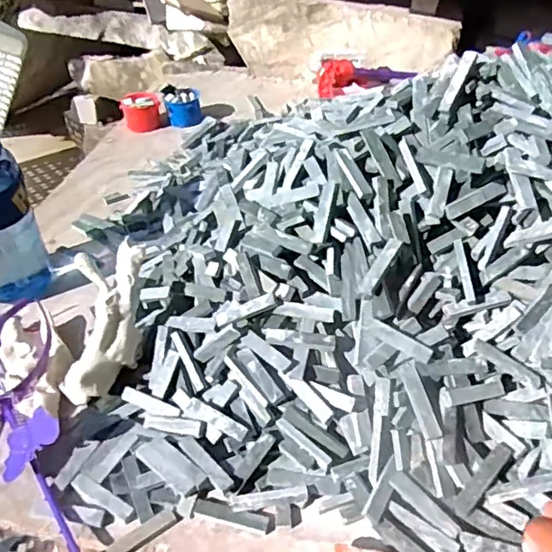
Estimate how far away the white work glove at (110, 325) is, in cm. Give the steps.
Opposite edges: (120, 243), (103, 397)
True span ≈ 14.9 cm
Apparent span = √((120 - 103)² + (397 - 243)²) = 155 px
Focal length ≈ 570 px
Distance from the camera = focal length · true span / apparent span = 570 · 14.9 / 155 = 54.8 cm
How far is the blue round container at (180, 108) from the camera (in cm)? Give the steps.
Opposite edges: (164, 107), (201, 107)
True span ≈ 6.2 cm
Apparent span = 201 - 164 = 37 px
Distance from the camera = focal length · true span / apparent span = 570 · 6.2 / 37 = 95.5 cm
